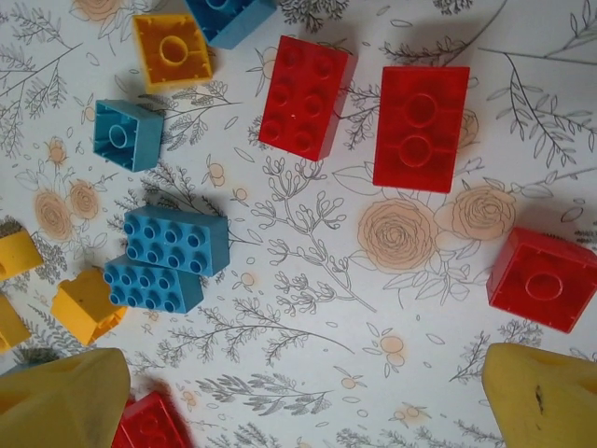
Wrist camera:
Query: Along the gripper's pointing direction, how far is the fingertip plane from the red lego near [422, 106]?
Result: Something like 7.8 centimetres.
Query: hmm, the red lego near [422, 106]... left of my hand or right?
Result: Looks like right.
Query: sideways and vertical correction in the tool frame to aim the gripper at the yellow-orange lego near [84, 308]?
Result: The gripper should go 15.2 centimetres left and 8.9 centimetres down.
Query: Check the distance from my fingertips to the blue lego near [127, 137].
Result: 16.9 centimetres in a straight line.
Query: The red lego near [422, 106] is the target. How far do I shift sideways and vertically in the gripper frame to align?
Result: To center the red lego near [422, 106] on the tool axis, the gripper moves 4.7 centimetres right and 5.3 centimetres up.
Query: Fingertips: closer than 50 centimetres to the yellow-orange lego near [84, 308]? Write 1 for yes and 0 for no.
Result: 1
